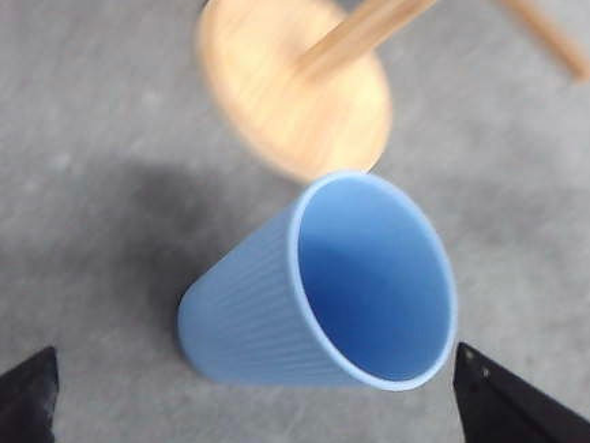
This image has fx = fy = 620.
By my estimate, point (x=353, y=295) is 11.5 inches from the camera.
The picture puts point (x=412, y=157) at a depth of 18.4 inches.
The 3D distance between point (x=353, y=295) and point (x=361, y=213) comes to 1.8 inches.
The distance between the camera and point (x=361, y=213) comes out to 10.5 inches.
Point (x=399, y=179) is at a depth of 17.7 inches.
Point (x=412, y=157) and point (x=4, y=419) are 15.8 inches apart.
The depth of point (x=42, y=101) is 11.5 inches.
The camera sees point (x=4, y=419) at a depth of 3.8 inches.
